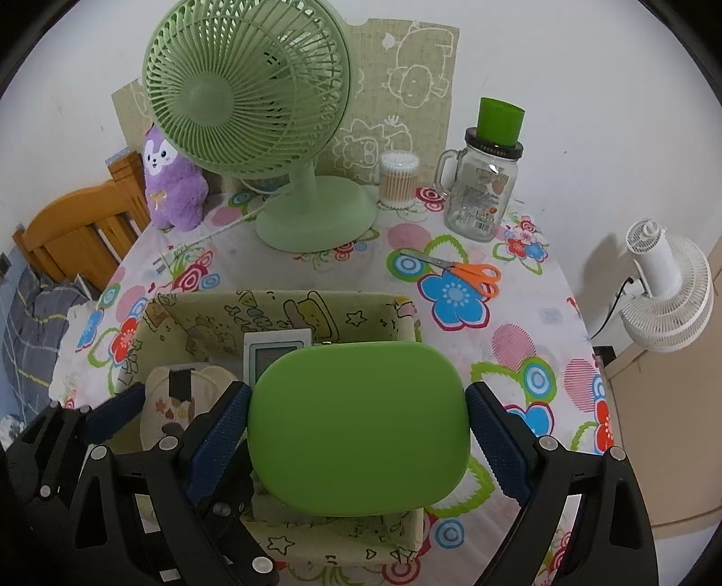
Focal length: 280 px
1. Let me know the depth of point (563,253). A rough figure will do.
52 centimetres
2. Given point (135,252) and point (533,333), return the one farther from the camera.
point (135,252)
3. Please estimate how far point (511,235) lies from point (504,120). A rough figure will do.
18 centimetres
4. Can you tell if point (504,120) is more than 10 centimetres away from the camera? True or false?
true
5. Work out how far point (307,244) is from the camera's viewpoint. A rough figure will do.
34 centimetres
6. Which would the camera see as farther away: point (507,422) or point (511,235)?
point (511,235)
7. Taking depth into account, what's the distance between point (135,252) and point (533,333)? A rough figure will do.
61 centimetres
